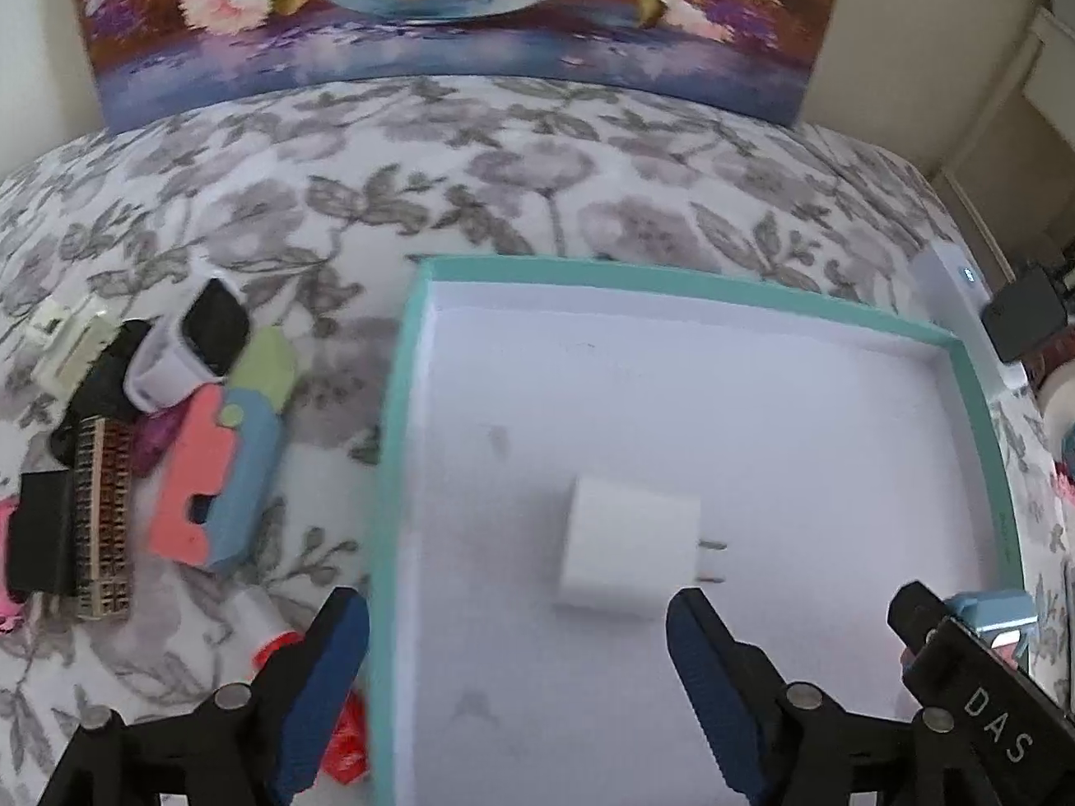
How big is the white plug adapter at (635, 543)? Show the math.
Physical size ≈ 4.0 cm
Edges: (623, 613), (645, 489)
Size in the image = √((645 − 623)² + (613 − 489)²) = 126 px
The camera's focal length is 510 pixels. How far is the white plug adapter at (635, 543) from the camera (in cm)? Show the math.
Distance from the camera = focal length × physical size ÷ size in the image = 510 × 4.0 ÷ 126 = 16.2 cm
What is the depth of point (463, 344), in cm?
20.1
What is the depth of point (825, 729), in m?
0.061
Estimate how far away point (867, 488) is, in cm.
19.2
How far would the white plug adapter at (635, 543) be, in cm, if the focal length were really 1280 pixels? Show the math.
Distance from the camera = focal length × physical size ÷ size in the image = 1280 × 4.0 ÷ 126 = 40.6 cm
